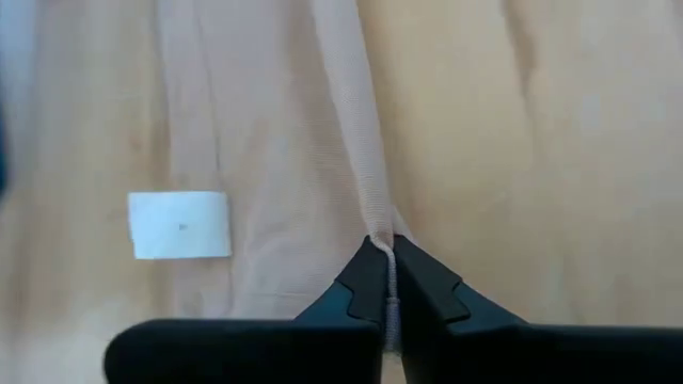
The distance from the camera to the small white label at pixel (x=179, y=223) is 0.159 m.
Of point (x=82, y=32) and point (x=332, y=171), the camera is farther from point (x=82, y=32).
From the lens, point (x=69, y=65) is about 0.206 m away.
